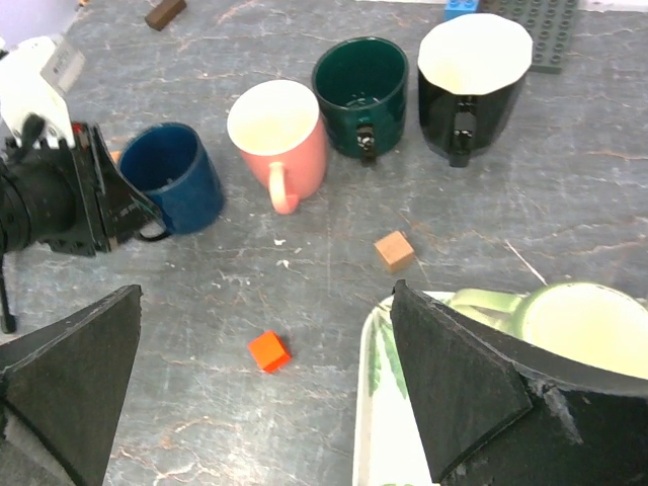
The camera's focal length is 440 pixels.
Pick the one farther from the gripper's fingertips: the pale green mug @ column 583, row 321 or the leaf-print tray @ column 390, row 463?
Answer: the leaf-print tray
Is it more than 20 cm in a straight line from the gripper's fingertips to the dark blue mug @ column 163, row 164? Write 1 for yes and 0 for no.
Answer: 1
